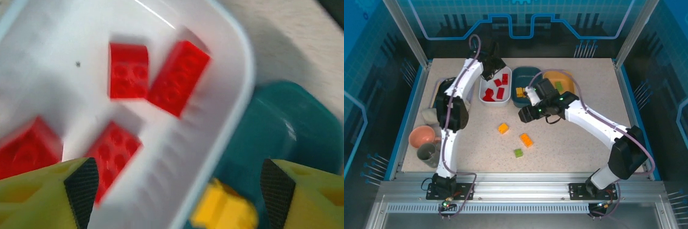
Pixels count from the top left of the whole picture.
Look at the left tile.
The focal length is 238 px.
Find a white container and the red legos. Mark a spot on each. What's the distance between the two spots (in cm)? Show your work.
White container: pixel (243, 60), depth ~ 19.1 cm
Red legos: pixel (128, 70), depth ~ 19.4 cm
Difference in the image plane ~ 9.4 cm
Depth difference = 19.4 - 19.1 = 0.3 cm
Distance = sqrt(difference in the image plane**2 + depth difference**2) = sqrt(9.4**2 + 0.3**2) = 9.4 cm
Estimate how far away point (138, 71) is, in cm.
19.7
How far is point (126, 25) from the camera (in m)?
0.209
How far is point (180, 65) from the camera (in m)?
0.211
